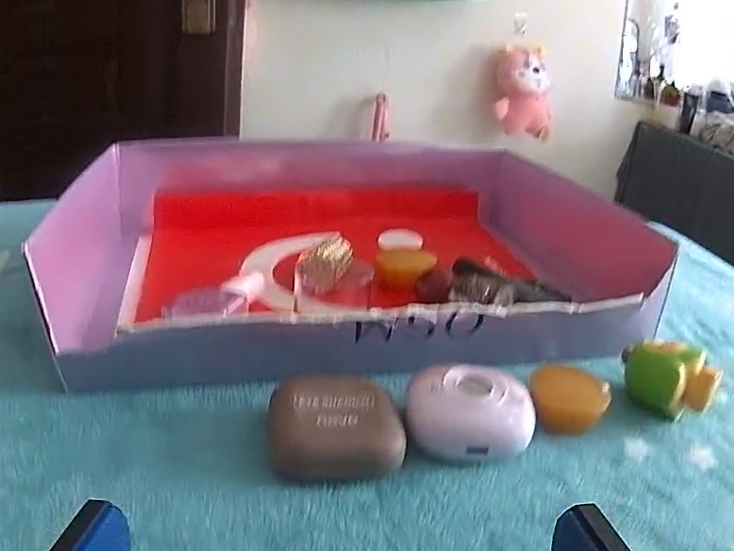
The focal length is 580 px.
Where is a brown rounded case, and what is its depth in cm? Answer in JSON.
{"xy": [336, 428], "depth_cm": 20.3}
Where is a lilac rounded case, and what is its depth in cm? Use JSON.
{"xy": [471, 414], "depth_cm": 20.9}
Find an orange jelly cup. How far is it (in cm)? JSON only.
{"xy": [402, 265], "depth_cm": 34.2}
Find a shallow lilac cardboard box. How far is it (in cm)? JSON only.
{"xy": [192, 353], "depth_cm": 22.8}
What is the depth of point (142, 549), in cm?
16.9
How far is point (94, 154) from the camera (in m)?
1.034
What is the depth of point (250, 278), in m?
0.312
